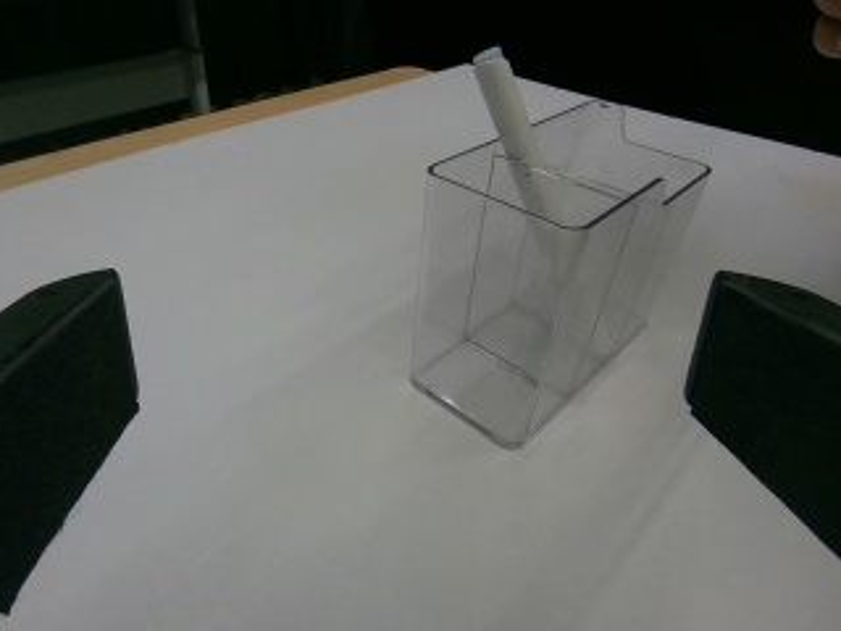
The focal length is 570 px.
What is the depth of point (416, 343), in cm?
24.8
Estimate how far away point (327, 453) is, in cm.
23.2
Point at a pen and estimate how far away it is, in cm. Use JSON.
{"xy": [513, 124], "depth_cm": 21.9}
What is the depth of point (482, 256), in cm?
20.1
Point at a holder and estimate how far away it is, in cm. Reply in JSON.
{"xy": [547, 301], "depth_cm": 19.2}
